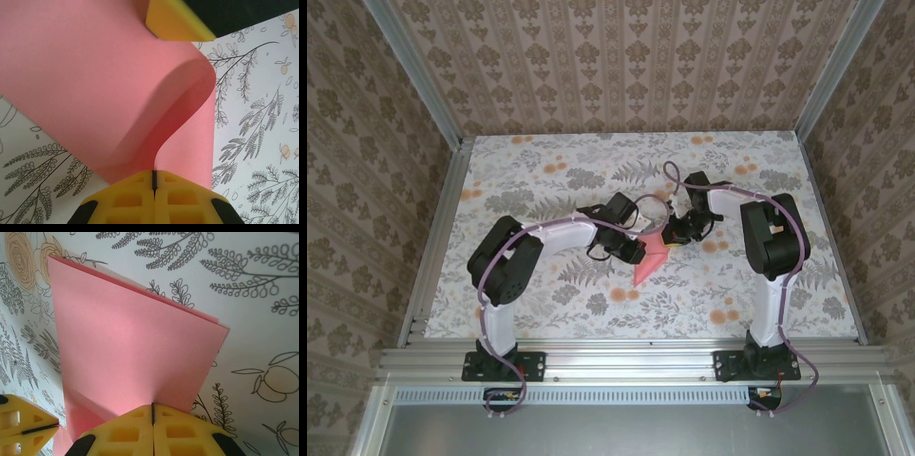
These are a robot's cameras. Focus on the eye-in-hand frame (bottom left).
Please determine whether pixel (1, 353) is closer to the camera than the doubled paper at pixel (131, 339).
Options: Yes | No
No
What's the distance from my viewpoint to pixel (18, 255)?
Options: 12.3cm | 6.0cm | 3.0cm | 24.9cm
12.3cm
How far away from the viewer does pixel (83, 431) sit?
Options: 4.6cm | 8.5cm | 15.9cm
15.9cm
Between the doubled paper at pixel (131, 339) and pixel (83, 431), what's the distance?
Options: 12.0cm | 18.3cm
12.0cm
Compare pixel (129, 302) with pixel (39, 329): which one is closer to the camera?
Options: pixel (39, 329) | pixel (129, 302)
pixel (129, 302)
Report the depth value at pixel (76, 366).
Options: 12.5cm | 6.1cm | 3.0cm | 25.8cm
12.5cm
